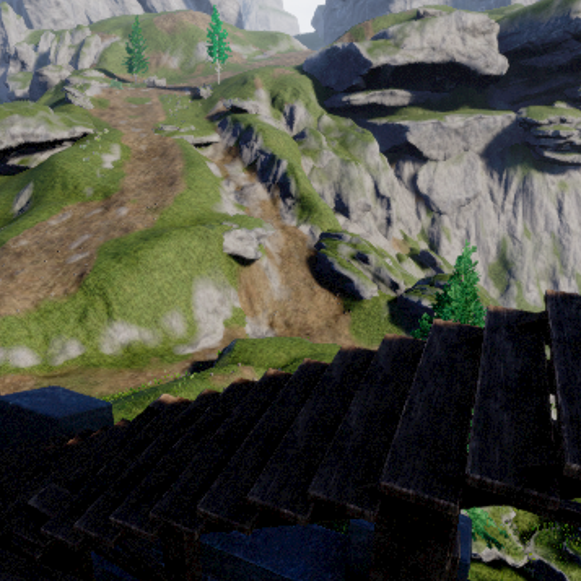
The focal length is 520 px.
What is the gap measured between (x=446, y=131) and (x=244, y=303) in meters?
44.5

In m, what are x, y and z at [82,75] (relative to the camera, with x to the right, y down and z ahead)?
(-30.23, -31.22, 72.22)

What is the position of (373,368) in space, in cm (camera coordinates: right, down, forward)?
(56, 53, 365)

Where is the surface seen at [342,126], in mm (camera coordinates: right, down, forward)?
(6802, -22272, 69773)

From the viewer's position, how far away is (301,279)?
46.3m

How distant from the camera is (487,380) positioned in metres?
2.88

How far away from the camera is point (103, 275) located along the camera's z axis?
3681 cm

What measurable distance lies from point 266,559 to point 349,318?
3712 cm

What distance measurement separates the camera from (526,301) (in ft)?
236

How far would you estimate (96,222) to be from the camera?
142 feet

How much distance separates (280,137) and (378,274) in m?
24.3

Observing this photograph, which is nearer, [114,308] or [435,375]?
[435,375]

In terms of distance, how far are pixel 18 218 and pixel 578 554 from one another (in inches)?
1848

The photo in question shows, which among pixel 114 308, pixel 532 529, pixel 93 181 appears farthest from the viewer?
pixel 93 181

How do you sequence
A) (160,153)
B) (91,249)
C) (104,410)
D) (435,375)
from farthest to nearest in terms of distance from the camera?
1. (160,153)
2. (91,249)
3. (104,410)
4. (435,375)

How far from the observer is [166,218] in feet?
145

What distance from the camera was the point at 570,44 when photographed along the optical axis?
2749 inches

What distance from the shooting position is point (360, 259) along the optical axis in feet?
152

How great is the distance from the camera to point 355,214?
63374 millimetres

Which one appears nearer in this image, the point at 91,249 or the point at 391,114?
the point at 91,249

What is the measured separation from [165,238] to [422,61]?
48.3 meters

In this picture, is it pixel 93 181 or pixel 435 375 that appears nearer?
pixel 435 375

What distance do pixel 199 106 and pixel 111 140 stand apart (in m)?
19.6
